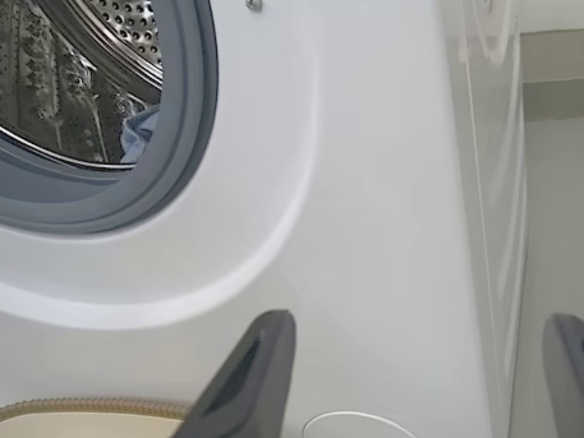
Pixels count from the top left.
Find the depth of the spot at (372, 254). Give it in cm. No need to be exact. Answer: around 38 cm
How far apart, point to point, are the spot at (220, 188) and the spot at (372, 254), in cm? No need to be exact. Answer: around 11 cm
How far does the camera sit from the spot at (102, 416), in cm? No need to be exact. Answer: around 57 cm
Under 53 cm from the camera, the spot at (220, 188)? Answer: yes
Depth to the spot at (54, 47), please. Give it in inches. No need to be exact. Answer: around 27 in
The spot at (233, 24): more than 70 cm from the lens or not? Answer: no
